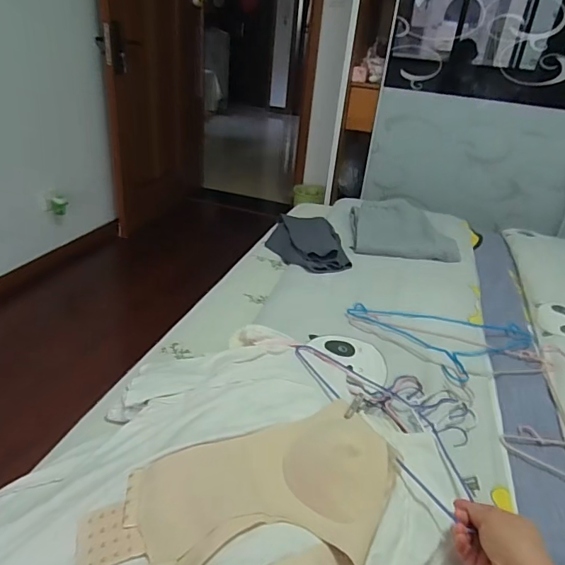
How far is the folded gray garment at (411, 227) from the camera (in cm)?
132.0
